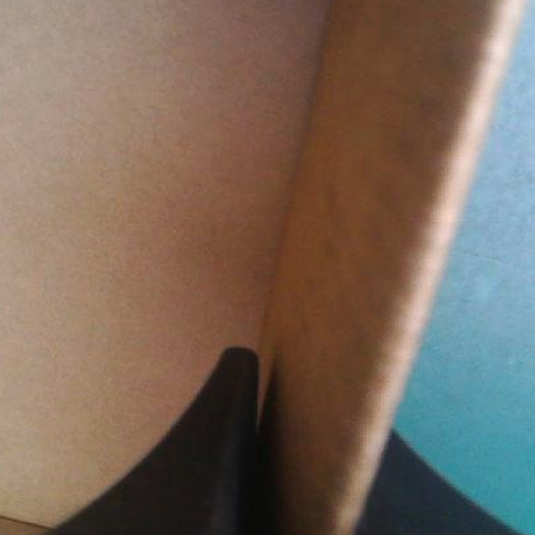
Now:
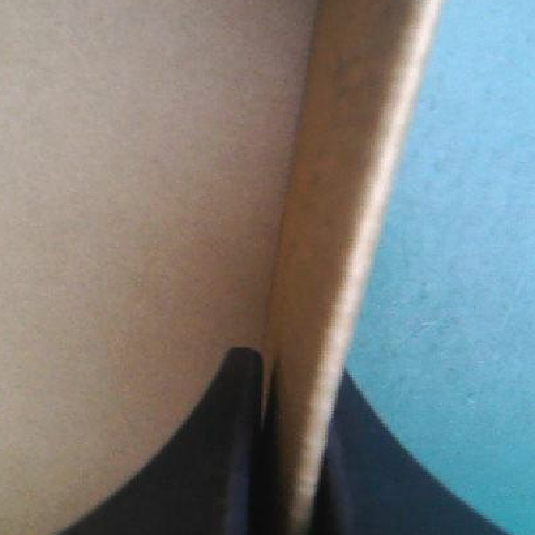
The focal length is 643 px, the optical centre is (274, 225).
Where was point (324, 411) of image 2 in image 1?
moved
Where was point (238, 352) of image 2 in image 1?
on the gripper
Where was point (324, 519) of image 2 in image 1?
on the gripper
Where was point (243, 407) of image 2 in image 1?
on the gripper
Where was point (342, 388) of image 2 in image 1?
on the gripper
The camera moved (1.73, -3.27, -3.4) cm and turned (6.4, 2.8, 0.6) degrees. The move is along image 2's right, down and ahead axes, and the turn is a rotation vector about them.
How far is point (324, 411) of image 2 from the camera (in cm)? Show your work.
In image 1: it moved, so can't triangulate
Estimated depth ≈ 8.6 cm
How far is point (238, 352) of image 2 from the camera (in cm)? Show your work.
In image 1: it moves with the camera, so can't triangulate
Estimated depth ≈ 11.5 cm
